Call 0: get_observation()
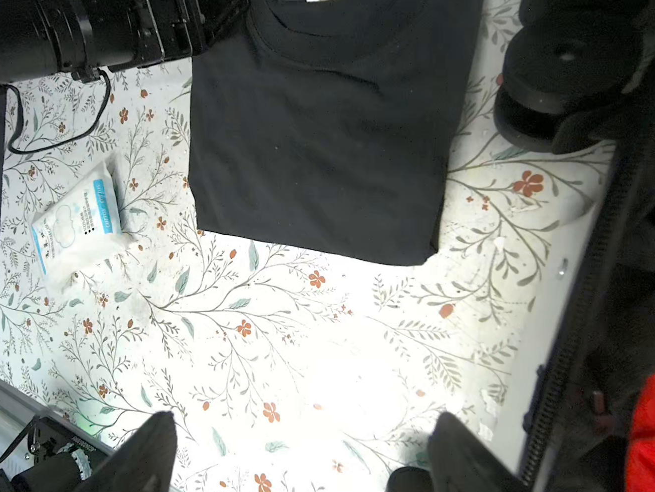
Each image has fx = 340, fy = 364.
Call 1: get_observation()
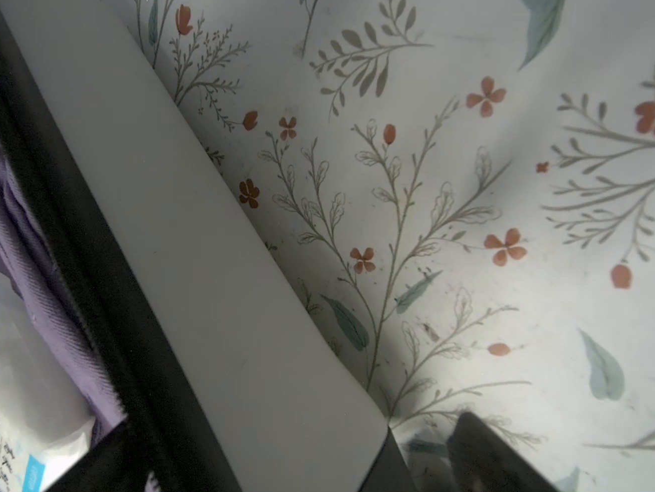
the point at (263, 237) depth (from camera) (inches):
7.9
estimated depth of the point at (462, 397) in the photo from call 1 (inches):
6.5
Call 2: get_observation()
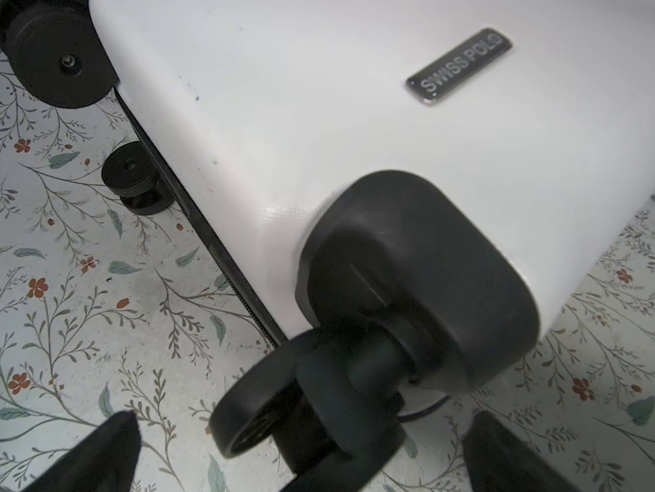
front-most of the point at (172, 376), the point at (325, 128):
point at (325, 128)
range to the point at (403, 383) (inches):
4.5
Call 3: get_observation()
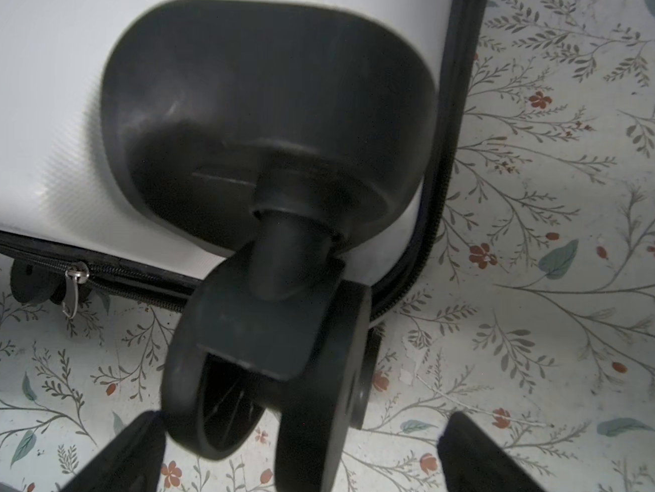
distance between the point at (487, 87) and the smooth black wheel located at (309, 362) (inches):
11.5
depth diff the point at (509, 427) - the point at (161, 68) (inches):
6.7
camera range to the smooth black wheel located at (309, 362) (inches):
2.8
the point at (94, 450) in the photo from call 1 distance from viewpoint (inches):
2.9
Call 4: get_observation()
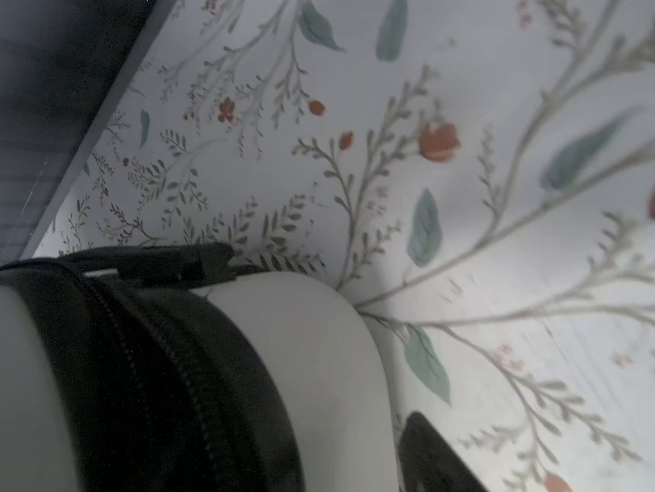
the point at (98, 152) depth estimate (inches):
11.3
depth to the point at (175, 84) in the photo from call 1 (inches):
8.3
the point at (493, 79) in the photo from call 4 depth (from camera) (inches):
5.0
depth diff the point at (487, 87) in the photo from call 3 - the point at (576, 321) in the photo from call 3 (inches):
1.6
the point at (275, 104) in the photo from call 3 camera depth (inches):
2.5
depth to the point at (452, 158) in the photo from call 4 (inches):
5.5
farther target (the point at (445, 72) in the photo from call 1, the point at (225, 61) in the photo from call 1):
point at (225, 61) in the photo from call 1
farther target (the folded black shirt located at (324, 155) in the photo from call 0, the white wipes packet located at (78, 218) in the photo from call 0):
white wipes packet
